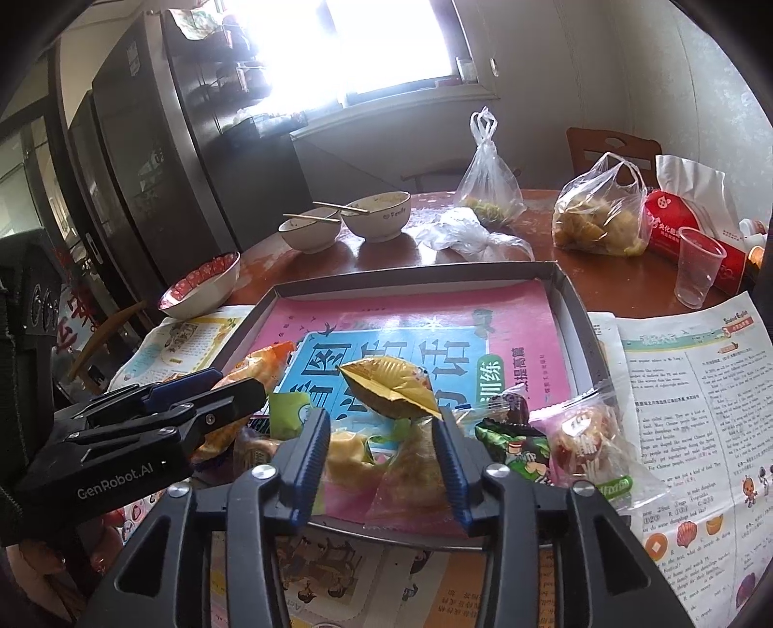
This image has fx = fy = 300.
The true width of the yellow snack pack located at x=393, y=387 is 3.0 cm.
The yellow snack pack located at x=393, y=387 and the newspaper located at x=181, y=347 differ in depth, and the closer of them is the yellow snack pack.
